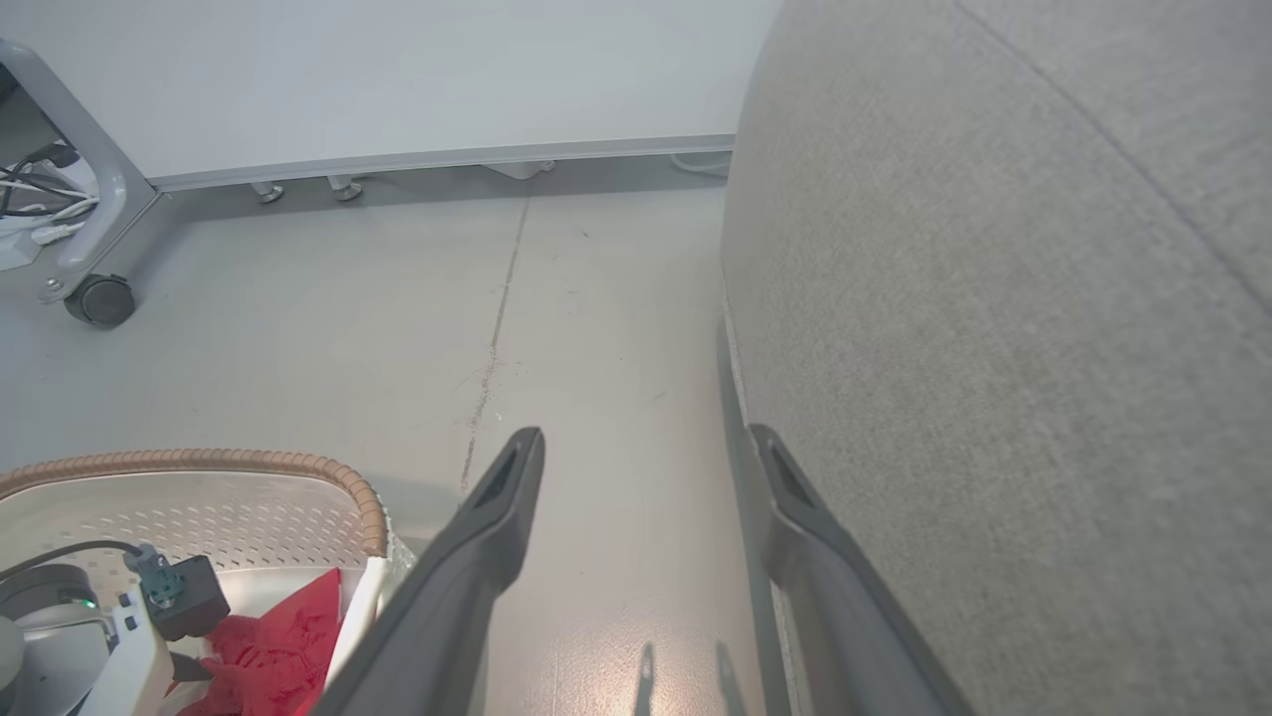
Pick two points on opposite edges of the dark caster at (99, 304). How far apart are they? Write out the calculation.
Physical span: about 5.7 cm
Edges: (84, 320), (125, 280)
Span in pixels = sqrt((125 - 84)^2 + (320 - 280)^2) = 57 px
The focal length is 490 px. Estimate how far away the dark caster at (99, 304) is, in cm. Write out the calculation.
Depth = focal length * physical span / span in pixels = 490 * 5.7 / 57 = 49.0 cm
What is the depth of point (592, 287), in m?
0.525
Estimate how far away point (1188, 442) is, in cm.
7.2
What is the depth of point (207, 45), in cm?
45.3
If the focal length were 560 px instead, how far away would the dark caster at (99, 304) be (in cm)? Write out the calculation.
Depth = focal length * physical span / span in pixels = 560 * 5.7 / 57 = 56.0 cm
